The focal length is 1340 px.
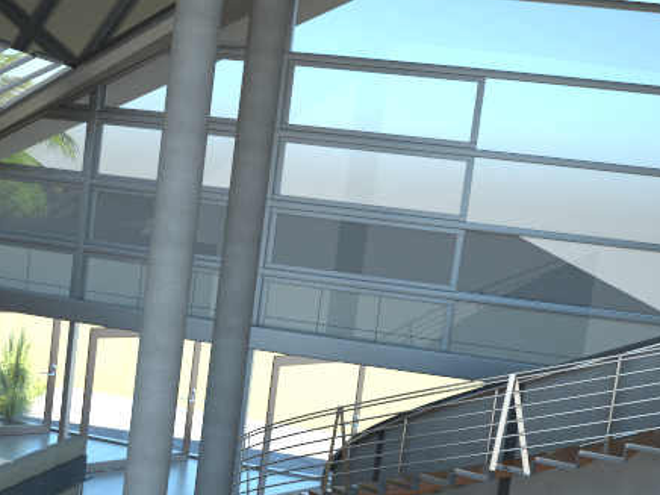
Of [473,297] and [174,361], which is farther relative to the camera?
[473,297]

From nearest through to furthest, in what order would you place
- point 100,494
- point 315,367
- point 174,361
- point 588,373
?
point 174,361 < point 588,373 < point 100,494 < point 315,367

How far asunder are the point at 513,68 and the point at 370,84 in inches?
68.8

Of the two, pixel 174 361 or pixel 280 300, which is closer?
pixel 174 361

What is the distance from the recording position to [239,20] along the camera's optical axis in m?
17.4

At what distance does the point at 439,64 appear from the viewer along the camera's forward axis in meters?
17.0

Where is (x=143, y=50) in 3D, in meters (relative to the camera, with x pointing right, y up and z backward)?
(-2.38, 2.49, -17.16)

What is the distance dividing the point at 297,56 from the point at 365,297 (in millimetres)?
3149

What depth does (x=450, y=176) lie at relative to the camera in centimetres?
1701

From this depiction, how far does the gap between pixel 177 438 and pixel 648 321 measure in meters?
6.68

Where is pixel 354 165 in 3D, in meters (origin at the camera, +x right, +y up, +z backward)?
(0.30, 1.02, -17.17)

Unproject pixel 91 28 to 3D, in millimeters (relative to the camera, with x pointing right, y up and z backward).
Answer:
(-2673, 2456, -15109)

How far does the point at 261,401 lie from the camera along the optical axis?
25.7 metres

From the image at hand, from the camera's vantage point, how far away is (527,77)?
1684cm

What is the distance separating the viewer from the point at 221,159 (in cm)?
1749

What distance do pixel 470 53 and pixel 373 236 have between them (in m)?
2.52

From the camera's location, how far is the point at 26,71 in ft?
51.8

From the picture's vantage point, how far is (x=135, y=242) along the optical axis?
58.3ft

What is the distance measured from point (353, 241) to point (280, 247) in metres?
0.94

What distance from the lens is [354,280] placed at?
1713cm

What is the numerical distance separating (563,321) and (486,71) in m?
3.20

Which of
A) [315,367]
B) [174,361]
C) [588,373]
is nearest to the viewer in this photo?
[174,361]

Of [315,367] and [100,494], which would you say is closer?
[100,494]
